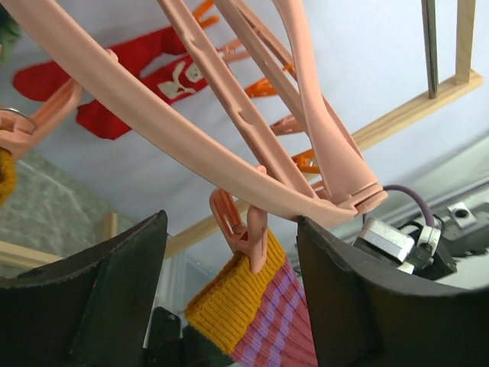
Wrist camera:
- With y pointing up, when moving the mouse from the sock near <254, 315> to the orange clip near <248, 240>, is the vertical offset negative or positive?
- positive
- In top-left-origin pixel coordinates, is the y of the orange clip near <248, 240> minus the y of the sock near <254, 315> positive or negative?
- negative
